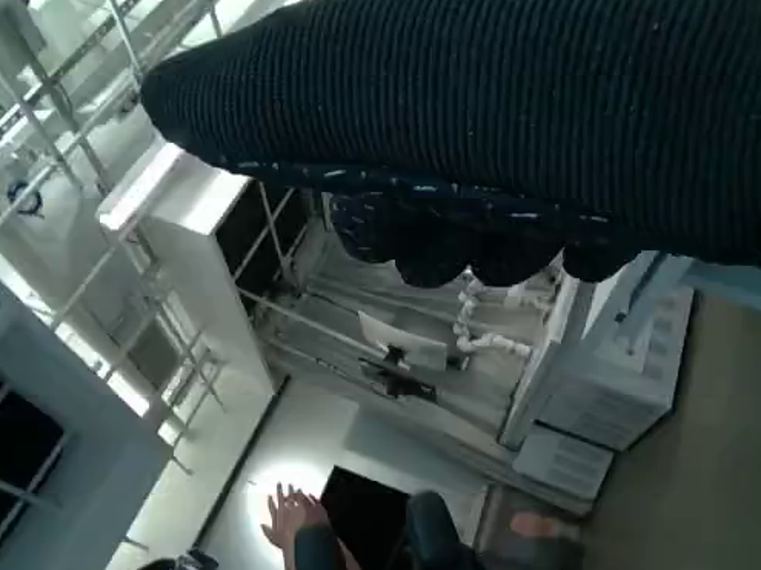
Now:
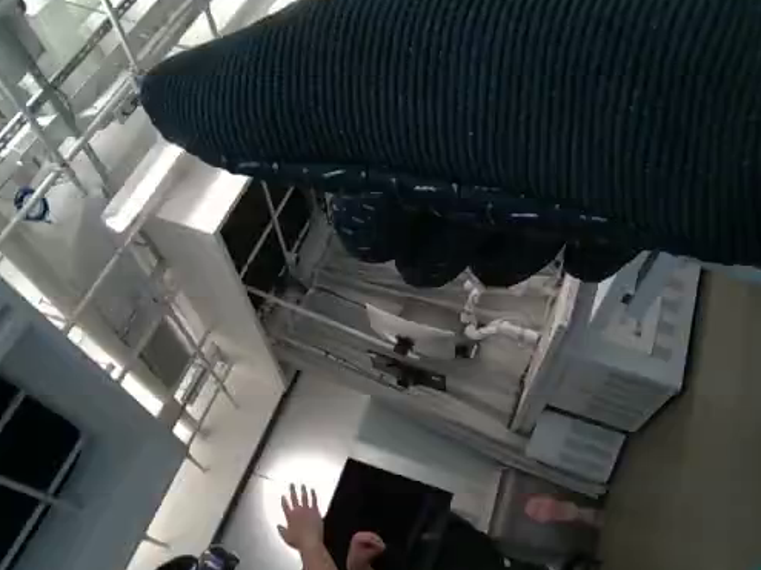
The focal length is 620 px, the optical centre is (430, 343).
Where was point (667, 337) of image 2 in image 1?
[659, 356]
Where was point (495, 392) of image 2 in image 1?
[485, 405]
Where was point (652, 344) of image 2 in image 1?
[643, 364]
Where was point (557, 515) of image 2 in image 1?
[542, 532]
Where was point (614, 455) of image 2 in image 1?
[601, 473]
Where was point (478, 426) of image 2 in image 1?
[467, 439]
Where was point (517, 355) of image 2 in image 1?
[508, 369]
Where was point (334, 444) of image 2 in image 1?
[321, 451]
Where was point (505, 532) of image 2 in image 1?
[489, 547]
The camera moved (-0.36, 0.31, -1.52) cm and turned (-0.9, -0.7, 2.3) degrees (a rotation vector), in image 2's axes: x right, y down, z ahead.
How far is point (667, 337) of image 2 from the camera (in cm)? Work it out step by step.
In image 1: (659, 356)
Lens distortion: small
Corrected for the turn = (659, 356) rotated by (0.9, 0.7, -2.3) degrees = (668, 337)
Disparity in x = 668 − 667 = 1 px, too small to triangulate
Depth ≈ 334.9 cm
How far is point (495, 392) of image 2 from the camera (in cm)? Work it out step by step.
In image 1: (485, 405)
Lens distortion: small
Corrected for the turn = (485, 405) rotated by (0.9, 0.7, -2.3) degrees = (495, 393)
Disparity in y = 393 − 392 = 1 px, too small to triangulate
Depth ≈ 464.1 cm
